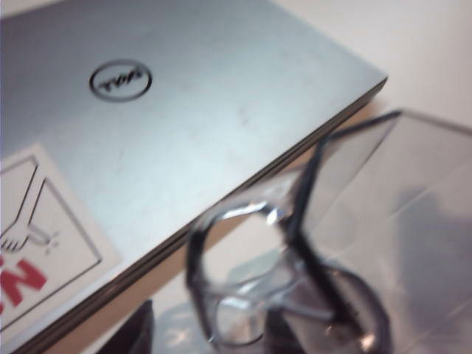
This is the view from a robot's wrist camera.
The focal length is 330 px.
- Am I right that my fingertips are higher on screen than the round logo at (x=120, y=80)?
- no
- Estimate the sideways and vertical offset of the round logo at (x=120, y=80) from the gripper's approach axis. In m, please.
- 0.074 m left, 0.027 m up
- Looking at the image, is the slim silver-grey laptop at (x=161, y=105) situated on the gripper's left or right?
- left
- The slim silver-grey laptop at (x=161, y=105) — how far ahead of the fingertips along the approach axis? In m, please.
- 0.147 m
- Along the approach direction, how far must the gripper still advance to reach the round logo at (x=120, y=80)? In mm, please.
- 164 mm
